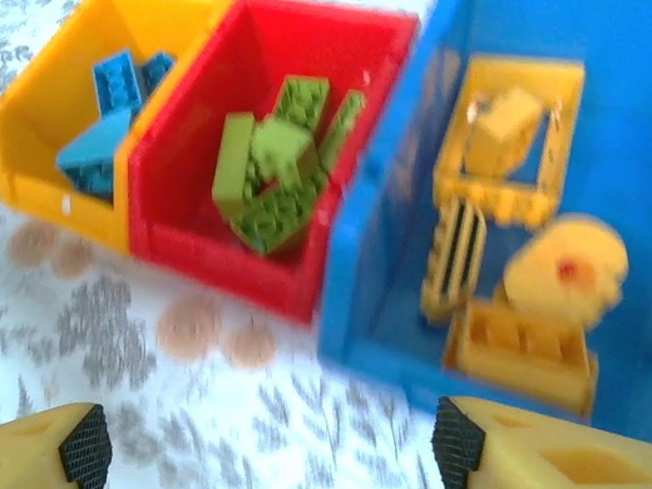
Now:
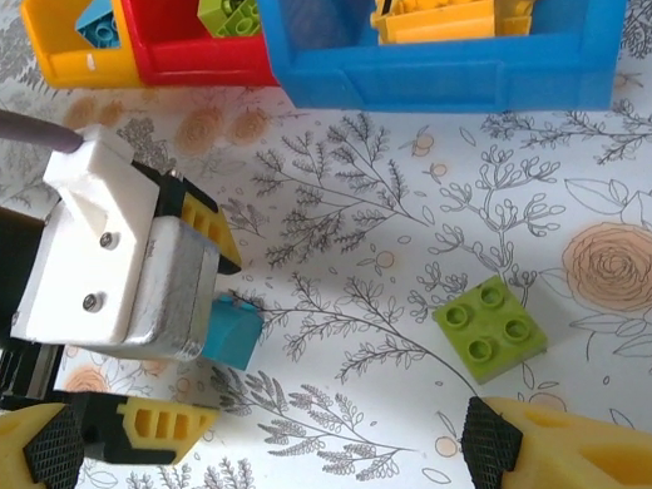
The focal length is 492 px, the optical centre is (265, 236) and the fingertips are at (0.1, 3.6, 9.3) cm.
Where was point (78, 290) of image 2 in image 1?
out of view
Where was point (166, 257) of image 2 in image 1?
out of view
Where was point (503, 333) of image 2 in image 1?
out of view
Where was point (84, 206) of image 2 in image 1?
out of view
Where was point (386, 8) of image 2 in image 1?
[444, 288]
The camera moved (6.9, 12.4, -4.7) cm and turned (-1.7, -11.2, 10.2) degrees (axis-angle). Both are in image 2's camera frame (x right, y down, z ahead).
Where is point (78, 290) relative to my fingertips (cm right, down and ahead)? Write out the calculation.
Match in image 1: out of view, so can't triangulate
Estimated depth ≈ 14.9 cm
Right of the camera = (x - centre x) * depth / focal length = (78 - 265) * 14.9 / 492 = -5.7 cm
Down from the camera = (y - centre y) * depth / focal length = (290 - 236) * 14.9 / 492 = 1.6 cm
Offset = (right, down, depth) - fingertips = (-5.7, 1.6, 14.9) - (0.1, 3.6, 9.3) = (-5.8, -2.0, 5.6) cm
Between the fingers? no
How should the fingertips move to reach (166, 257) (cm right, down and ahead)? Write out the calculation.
Match in image 1: out of view, so can't triangulate
Estimated depth ≈ 14.4 cm
Right of the camera = (x - centre x) * depth / focal length = (166 - 265) * 14.4 / 492 = -2.9 cm
Down from the camera = (y - centre y) * depth / focal length = (257 - 236) * 14.4 / 492 = 0.6 cm
Offset = (right, down, depth) - fingertips = (-2.9, 0.6, 14.4) - (0.1, 3.6, 9.3) = (-3.0, -3.0, 5.1) cm
Between the fingers? no
